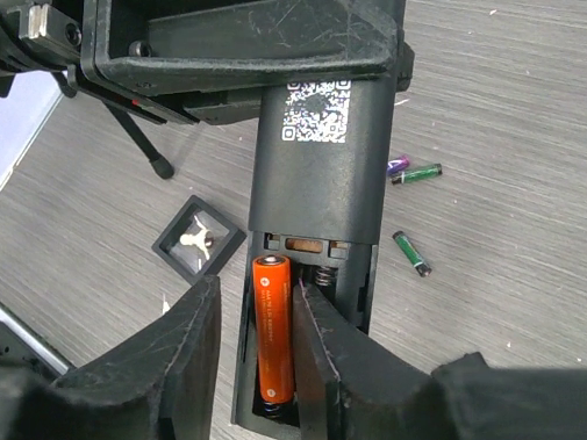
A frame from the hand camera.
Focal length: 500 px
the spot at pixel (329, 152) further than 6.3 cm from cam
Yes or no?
yes
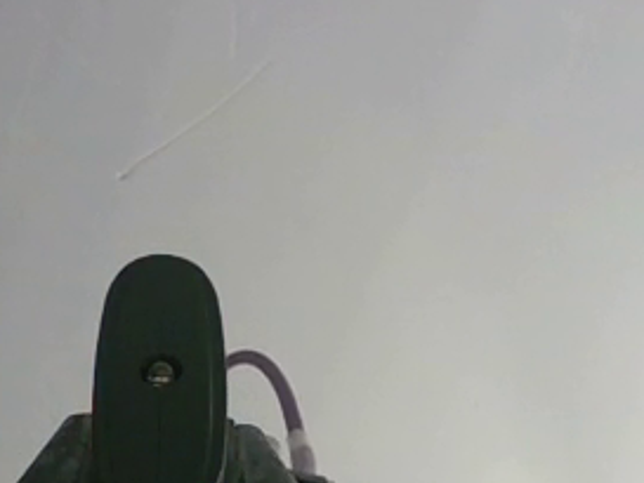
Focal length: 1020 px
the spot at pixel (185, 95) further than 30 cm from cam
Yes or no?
yes
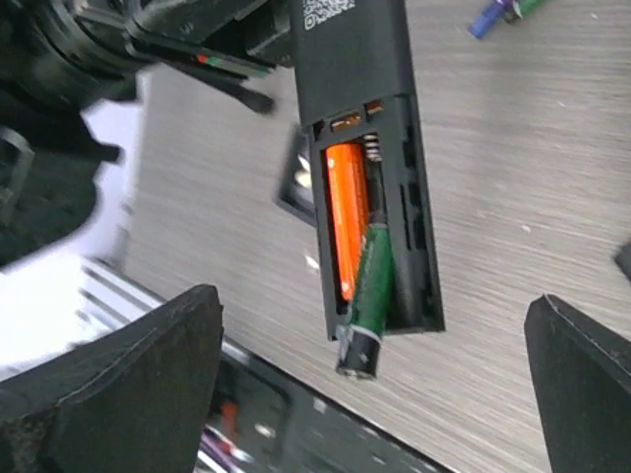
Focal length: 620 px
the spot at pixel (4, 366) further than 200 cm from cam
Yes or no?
no
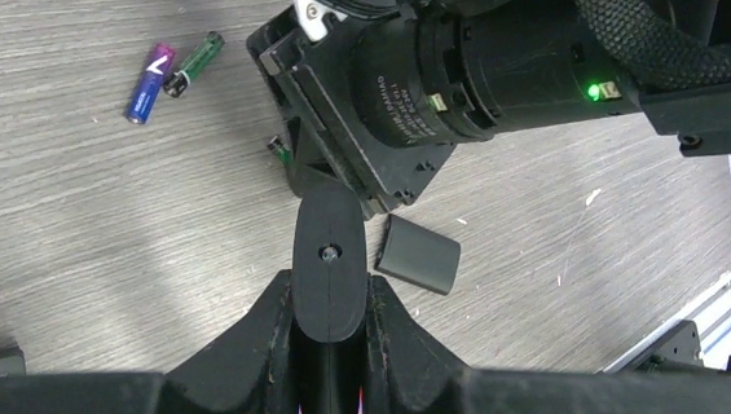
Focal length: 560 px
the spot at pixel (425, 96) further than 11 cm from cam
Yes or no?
yes
